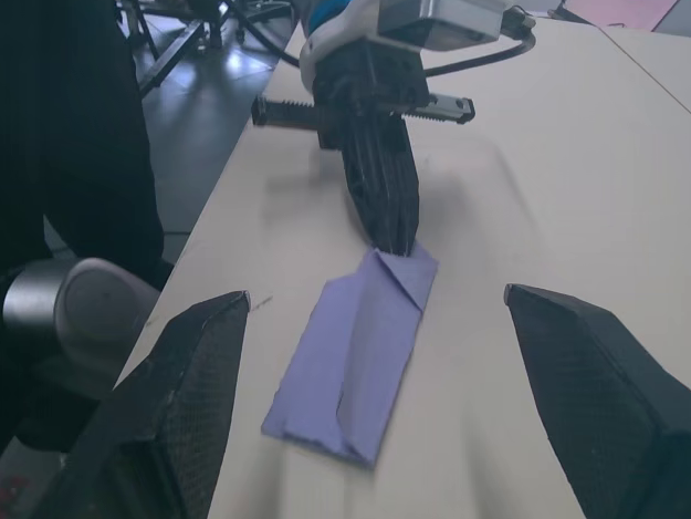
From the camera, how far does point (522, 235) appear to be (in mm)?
240

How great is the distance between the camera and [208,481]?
7.3cm

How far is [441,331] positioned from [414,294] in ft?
0.07

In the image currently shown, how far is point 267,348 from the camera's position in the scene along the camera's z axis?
170 mm

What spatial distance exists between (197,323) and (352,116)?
152 mm

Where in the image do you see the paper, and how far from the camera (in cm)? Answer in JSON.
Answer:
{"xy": [355, 345], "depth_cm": 17.4}

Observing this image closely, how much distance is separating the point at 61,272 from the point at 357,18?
253mm

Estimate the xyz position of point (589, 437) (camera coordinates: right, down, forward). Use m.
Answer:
(0.040, 0.030, 0.071)

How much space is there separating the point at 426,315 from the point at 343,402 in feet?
0.19

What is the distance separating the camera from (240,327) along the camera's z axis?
0.323 ft

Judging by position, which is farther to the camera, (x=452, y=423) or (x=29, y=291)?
(x=29, y=291)

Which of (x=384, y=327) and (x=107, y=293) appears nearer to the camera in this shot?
(x=384, y=327)

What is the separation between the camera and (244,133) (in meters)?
0.27

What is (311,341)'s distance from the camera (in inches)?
6.79

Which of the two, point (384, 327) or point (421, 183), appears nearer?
point (384, 327)

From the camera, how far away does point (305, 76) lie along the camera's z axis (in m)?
0.22

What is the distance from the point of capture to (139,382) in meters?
0.06

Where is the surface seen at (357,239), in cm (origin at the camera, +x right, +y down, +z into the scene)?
(0.6, -1.0, 21.8)
